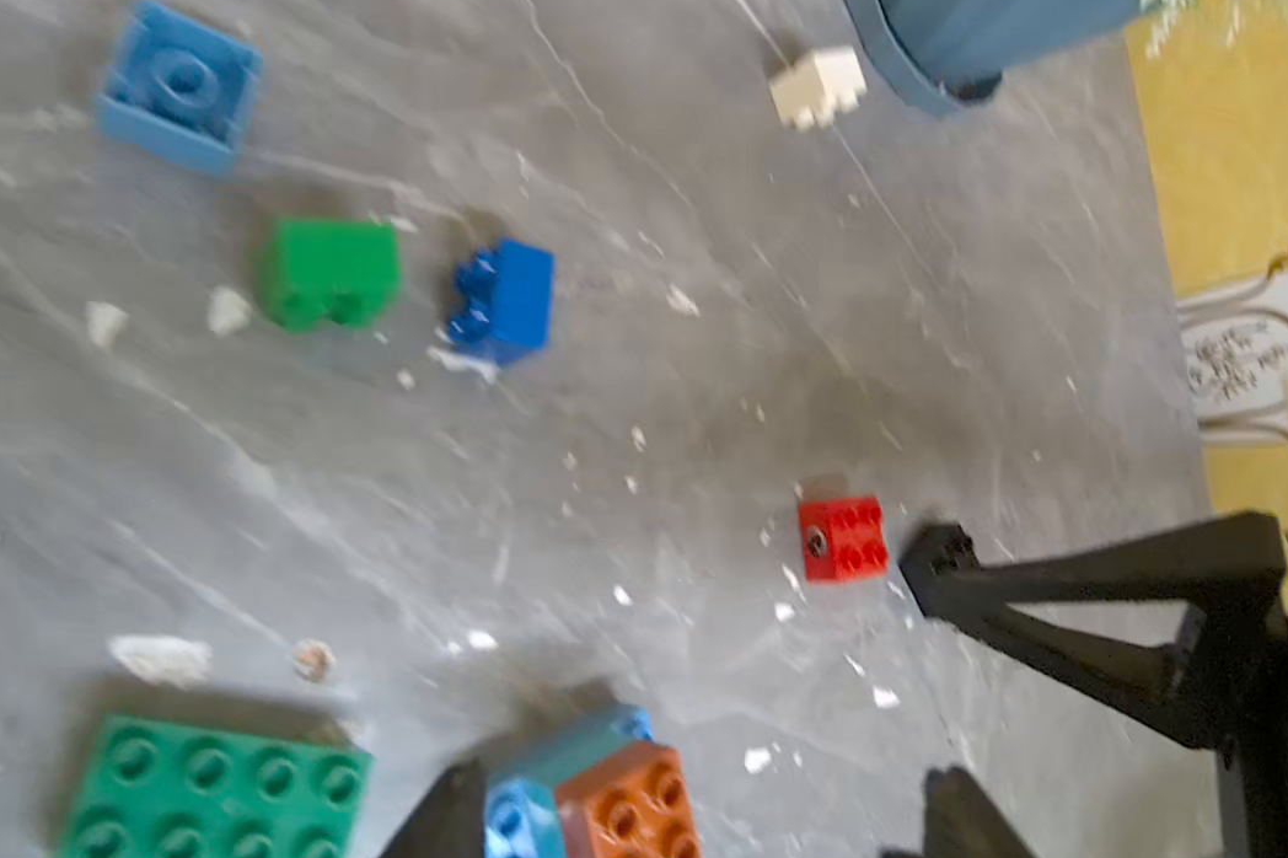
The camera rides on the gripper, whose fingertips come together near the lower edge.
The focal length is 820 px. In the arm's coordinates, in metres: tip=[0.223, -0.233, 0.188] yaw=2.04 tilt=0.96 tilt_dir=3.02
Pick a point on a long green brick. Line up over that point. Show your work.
Long green brick: pixel (215, 810)
Going straight down, the gripper lands at: (293, 691)
Offset right in the picture ≈ -0.019 m
Offset up in the picture ≈ -0.023 m
Picture right, in the arm's axes = (cos(yaw), sin(yaw)) = (cos(2.04), sin(2.04)) = (-0.452, 0.892)
Picture up, in the arm's axes = (-sin(yaw), cos(yaw)) = (-0.892, -0.452)
Move = offset right × picture right + offset up × picture up = -0.019 × (-0.452, 0.892) + (-0.023) × (-0.892, -0.452) = (0.029, -0.007) m
Goal = tip + move = (0.223, -0.233) + (0.029, -0.007) = (0.252, -0.240) m
Distance to move = √(0.029² + (-0.007)²) = 0.030 m
Lined up already (within 0.02 m)? 0.030 ≥ 0.02, so no
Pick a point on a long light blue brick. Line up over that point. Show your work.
Long light blue brick: pixel (520, 841)
Going straight down, the gripper lands at: (293, 691)
Offset right in the picture ≈ 0.061 m
Offset up in the picture ≈ -0.041 m
Picture right, in the arm's axes = (cos(yaw), sin(yaw)) = (cos(2.04), sin(2.04)) = (-0.452, 0.892)
Picture up, in the arm's axes = (-sin(yaw), cos(yaw)) = (-0.892, -0.452)
Move = offset right × picture right + offset up × picture up = 0.061 × (-0.452, 0.892) + (-0.041) × (-0.892, -0.452) = (0.009, 0.073) m
Goal = tip + move = (0.223, -0.233) + (0.009, 0.073) = (0.232, -0.160) m
Distance to move = √(0.009² + 0.073²) = 0.074 m
Lined up already (within 0.02 m)? 0.074 ≥ 0.02, so no
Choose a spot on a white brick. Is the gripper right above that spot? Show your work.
White brick: pixel (819, 89)
Going straight down, the gripper lands at: (293, 691)
Offset right in the picture ≈ 0.193 m
Offset up in the picture ≈ 0.237 m
Picture right, in the arm's axes = (cos(yaw), sin(yaw)) = (cos(2.04), sin(2.04)) = (-0.452, 0.892)
Picture up, in the arm's axes = (-sin(yaw), cos(yaw)) = (-0.892, -0.452)
Move = offset right × picture right + offset up × picture up = 0.193 × (-0.452, 0.892) + 0.237 × (-0.892, -0.452) = (-0.299, 0.065) m
Goal = tip + move = (0.223, -0.233) + (-0.299, 0.065) = (-0.076, -0.168) m
Distance to move = √((-0.299)² + 0.065²) = 0.306 m
Lined up (within 0.02 m)? 0.306 ≥ 0.02, so no
